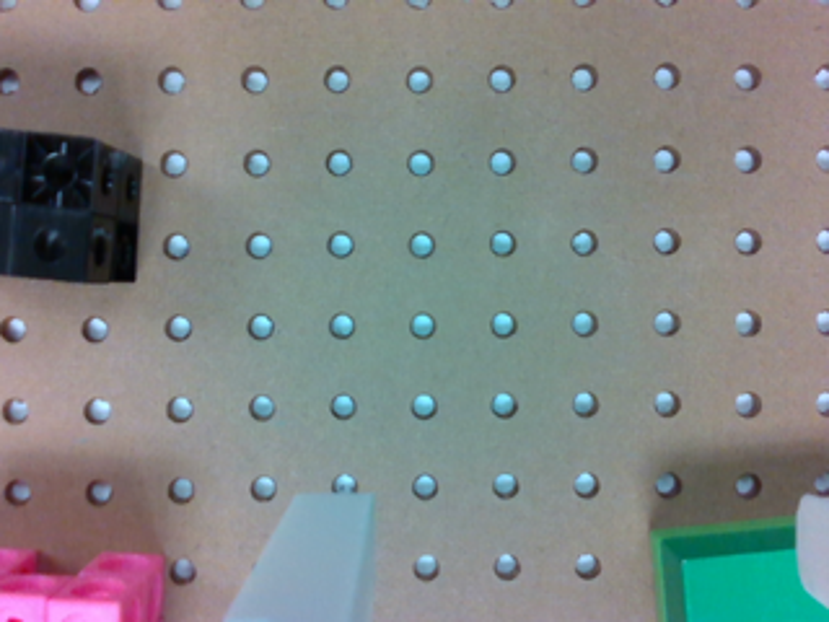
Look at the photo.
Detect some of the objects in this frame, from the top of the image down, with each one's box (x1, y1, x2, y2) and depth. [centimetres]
1. black plastic cube block: [0, 130, 142, 282]; 21.2 cm
2. green tray: [650, 516, 829, 622]; 22.1 cm
3. pink plastic cube block: [0, 549, 39, 575]; 23.9 cm
4. pink plastic cube block: [80, 552, 166, 622]; 23.7 cm
5. pink plastic cube block: [0, 573, 70, 622]; 20.9 cm

